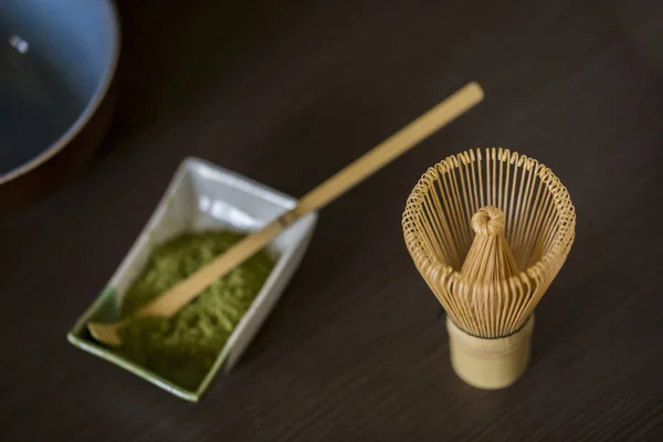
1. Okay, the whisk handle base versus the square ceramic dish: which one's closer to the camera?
The whisk handle base is closer to the camera.
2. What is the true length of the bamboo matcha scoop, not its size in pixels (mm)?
Maybe 164 millimeters.
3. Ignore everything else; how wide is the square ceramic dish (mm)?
roughly 58 millimeters
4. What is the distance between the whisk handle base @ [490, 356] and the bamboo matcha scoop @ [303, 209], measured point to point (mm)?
Around 92 millimeters, point to point.
